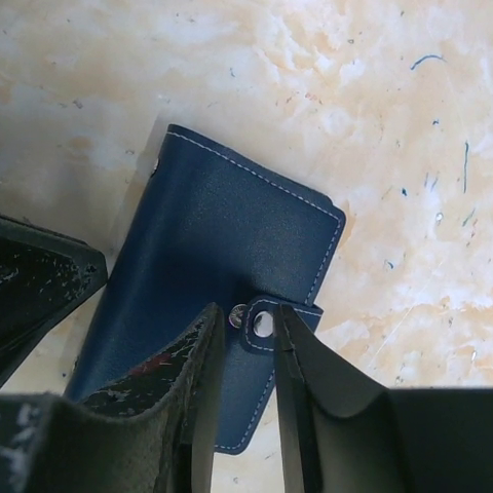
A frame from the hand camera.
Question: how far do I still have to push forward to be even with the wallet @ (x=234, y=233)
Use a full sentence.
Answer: Along the gripper's pointing direction, the wallet @ (x=234, y=233) lies ahead of the fingertips by 2.7 cm.

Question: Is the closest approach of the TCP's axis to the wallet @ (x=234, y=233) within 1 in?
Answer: yes

